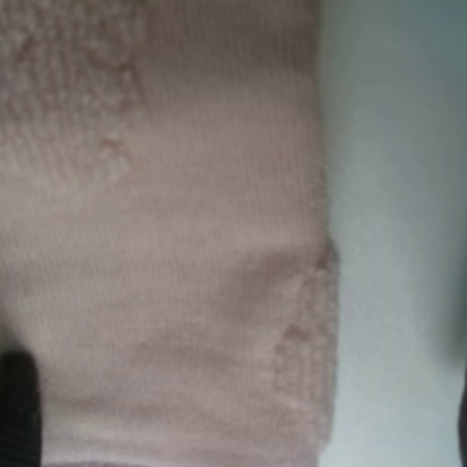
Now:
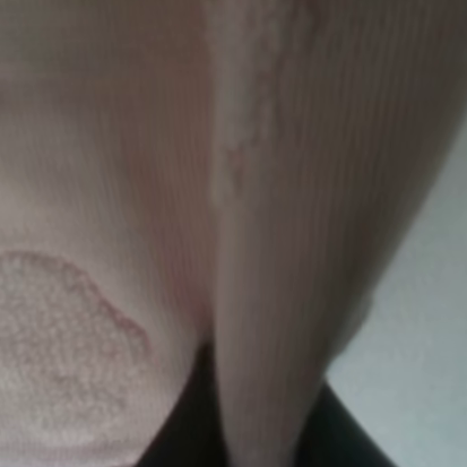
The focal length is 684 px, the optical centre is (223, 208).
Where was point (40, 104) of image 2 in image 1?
out of view
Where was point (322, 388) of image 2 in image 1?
on the gripper
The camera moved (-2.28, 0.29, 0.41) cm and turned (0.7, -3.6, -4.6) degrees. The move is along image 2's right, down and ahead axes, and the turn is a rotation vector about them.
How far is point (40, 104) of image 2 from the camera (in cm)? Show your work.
Match in image 1: out of view, so can't triangulate
Depth ≈ 9.8 cm
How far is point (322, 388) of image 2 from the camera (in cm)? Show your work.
Match in image 1: it moves with the camera, so can't triangulate
Depth ≈ 10.3 cm
